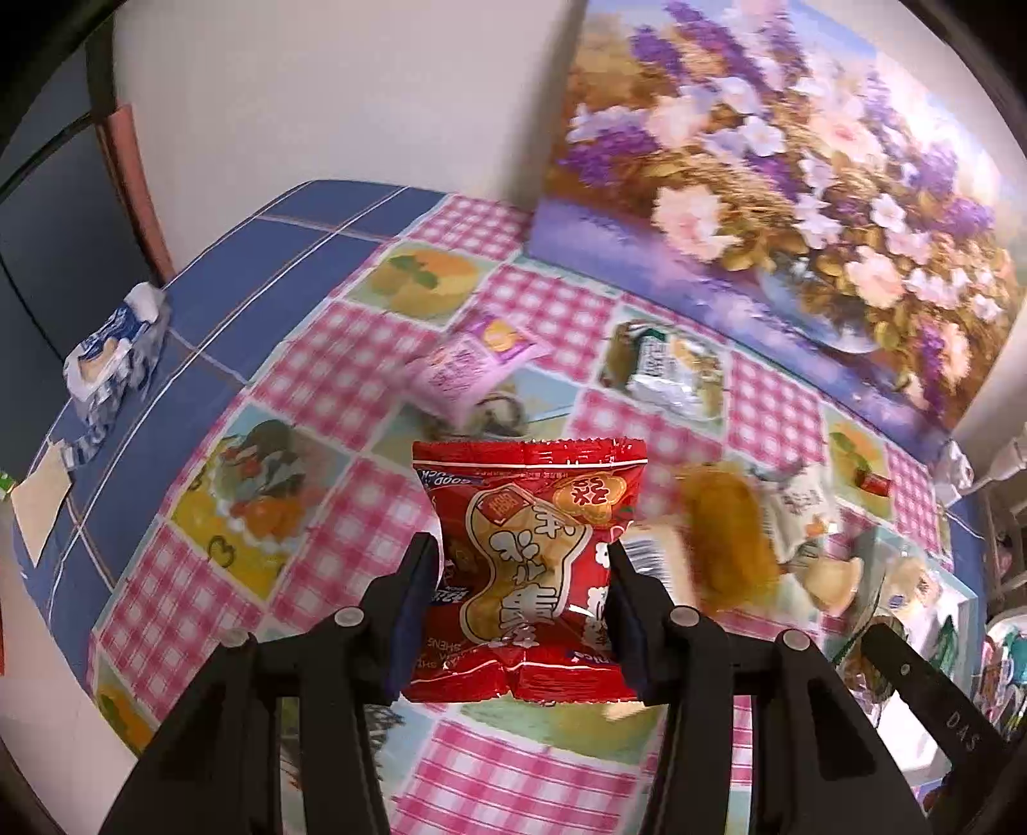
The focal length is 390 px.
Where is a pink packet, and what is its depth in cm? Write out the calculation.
Pixel: (479, 354)
Edges: (445, 335), (493, 389)
Apparent span = sqrt((493 - 445)^2 + (389 - 335)^2) = 72 px
Actual span: about 5.2 cm
Depth = focal length * actual span / apparent span = 390 * 5.2 / 72 = 28.2 cm
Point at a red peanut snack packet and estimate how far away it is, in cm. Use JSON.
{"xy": [529, 514], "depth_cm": 10.4}
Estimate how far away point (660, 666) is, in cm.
6.4
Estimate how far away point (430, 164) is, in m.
0.45
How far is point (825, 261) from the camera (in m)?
0.26
